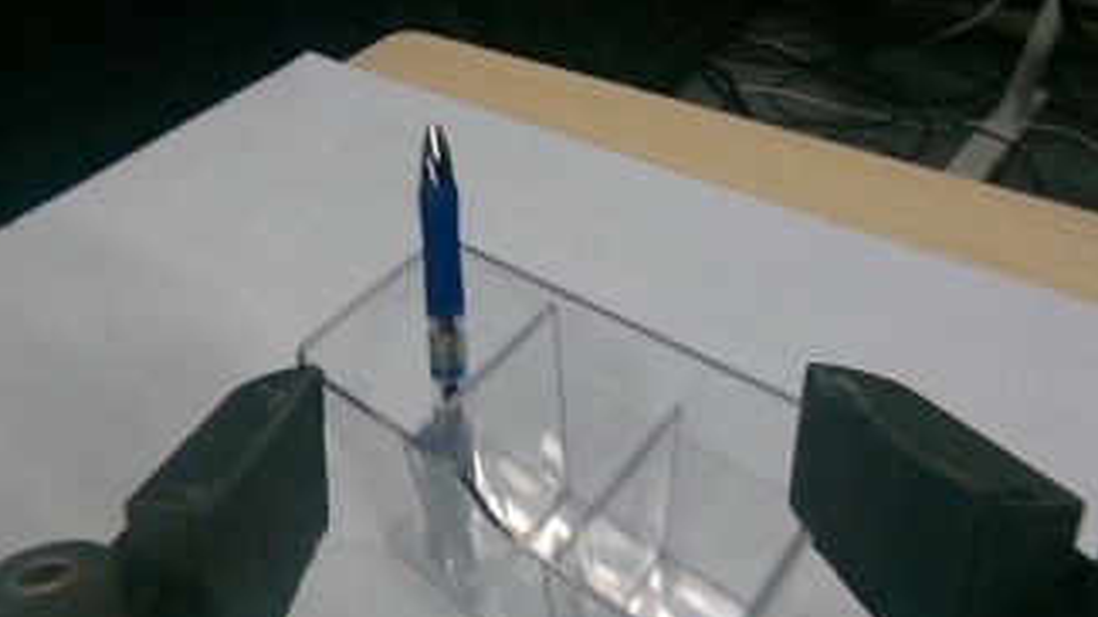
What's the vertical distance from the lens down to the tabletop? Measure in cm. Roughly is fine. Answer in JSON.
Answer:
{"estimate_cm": 24}
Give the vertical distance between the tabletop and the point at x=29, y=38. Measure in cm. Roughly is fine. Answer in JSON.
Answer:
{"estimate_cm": 5}
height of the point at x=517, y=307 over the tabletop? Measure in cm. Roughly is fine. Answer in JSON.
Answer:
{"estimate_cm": 9}
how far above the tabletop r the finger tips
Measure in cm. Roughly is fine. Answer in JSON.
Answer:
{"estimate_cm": 15}
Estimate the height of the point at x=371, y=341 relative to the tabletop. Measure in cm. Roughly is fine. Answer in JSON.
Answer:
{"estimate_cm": 9}
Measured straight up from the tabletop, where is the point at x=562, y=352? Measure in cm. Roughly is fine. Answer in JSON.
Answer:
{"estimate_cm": 9}
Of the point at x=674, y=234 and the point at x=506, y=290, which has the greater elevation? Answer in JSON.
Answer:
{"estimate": "point at x=506, y=290"}
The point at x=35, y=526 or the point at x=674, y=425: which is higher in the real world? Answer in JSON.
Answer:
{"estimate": "point at x=674, y=425"}
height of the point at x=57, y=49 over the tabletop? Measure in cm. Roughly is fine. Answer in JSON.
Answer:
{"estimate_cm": 3}
